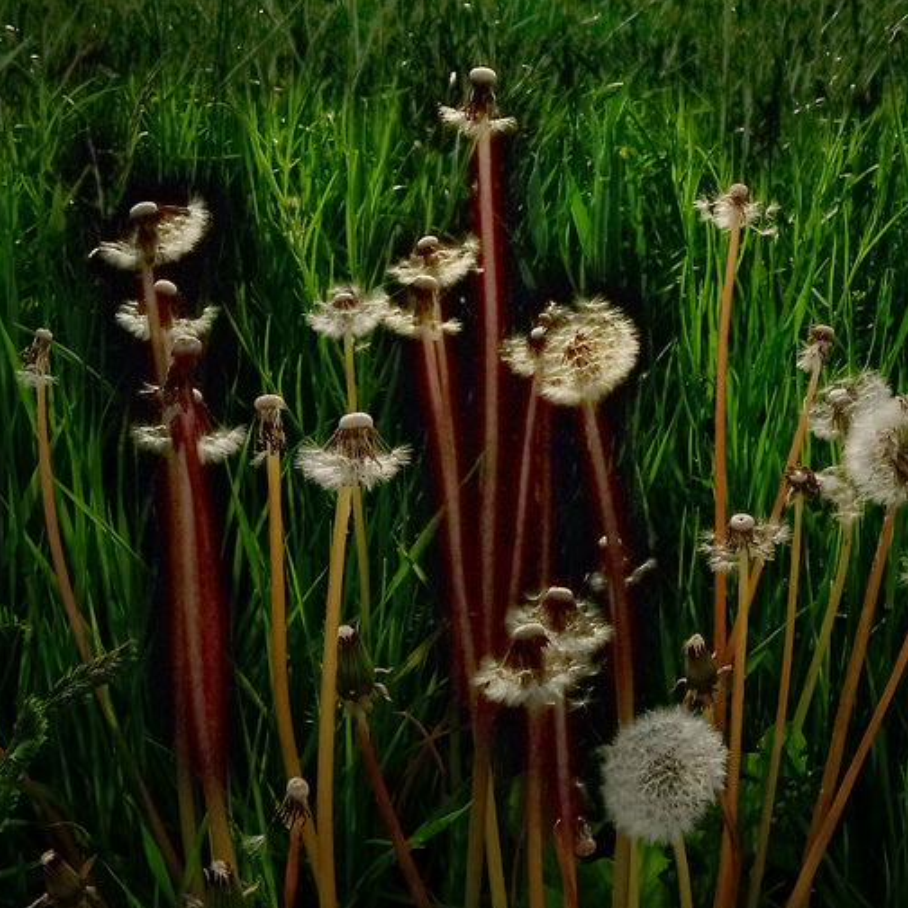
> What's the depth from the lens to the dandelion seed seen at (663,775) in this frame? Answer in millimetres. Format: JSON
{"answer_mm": 593}
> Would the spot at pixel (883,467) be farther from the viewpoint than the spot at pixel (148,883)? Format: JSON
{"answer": false}
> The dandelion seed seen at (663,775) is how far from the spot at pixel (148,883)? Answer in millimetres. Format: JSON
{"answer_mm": 273}
